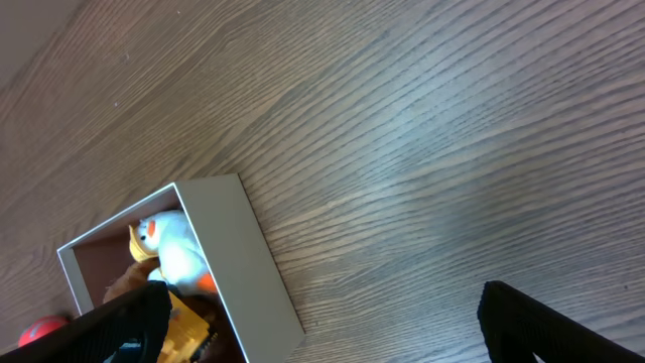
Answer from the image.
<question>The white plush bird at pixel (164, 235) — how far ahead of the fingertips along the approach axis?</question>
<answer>~20.7 cm</answer>
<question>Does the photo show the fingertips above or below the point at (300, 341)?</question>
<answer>Above</answer>
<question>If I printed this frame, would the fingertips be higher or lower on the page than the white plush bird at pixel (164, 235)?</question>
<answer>Lower</answer>
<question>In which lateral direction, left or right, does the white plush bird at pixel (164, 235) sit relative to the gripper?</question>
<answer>Left</answer>
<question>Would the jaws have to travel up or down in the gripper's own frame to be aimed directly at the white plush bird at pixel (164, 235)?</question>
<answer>Down</answer>
